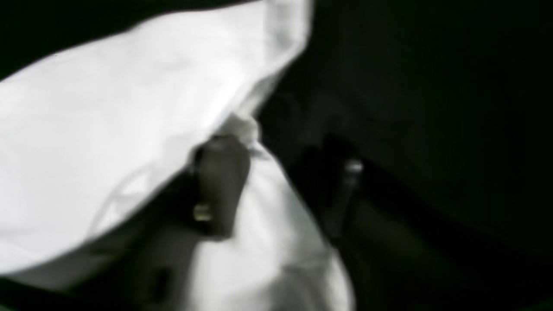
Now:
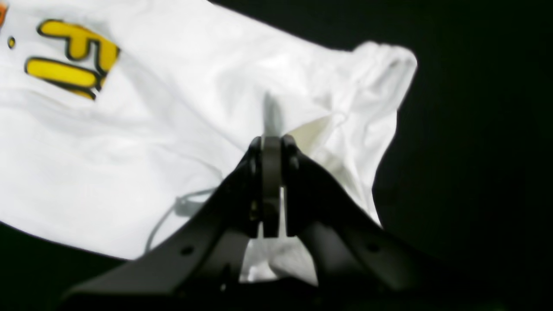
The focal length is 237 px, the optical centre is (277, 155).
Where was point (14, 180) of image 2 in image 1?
out of view
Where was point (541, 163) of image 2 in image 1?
out of view
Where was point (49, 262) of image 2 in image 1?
out of view
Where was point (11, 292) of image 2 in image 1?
out of view
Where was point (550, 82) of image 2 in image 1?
out of view
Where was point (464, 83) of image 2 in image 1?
[533, 166]
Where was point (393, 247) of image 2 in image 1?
on the gripper
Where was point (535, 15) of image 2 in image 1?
out of view
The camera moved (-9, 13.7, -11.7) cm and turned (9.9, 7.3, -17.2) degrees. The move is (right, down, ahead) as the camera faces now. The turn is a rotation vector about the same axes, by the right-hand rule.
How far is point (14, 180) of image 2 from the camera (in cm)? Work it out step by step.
Same point in image 1: out of view, so can't triangulate
Depth by eye ≈ 17.2 cm
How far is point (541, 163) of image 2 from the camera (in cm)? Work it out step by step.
Same point in image 1: out of view, so can't triangulate
Depth by eye ≈ 25.1 cm
